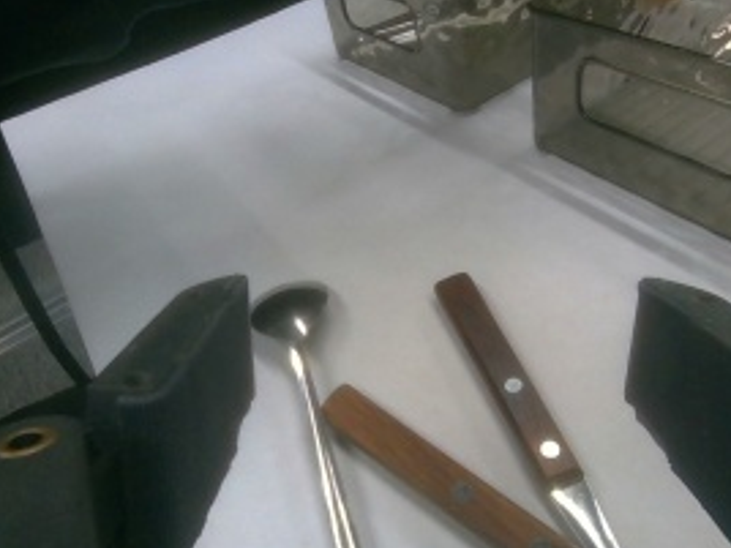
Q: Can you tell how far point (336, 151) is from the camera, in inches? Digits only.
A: 14.0
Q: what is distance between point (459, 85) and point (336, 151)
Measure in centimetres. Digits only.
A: 8.1
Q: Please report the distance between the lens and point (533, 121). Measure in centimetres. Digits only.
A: 30.8
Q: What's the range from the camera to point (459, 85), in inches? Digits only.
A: 13.5
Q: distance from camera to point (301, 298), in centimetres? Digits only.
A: 26.4
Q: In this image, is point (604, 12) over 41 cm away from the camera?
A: no
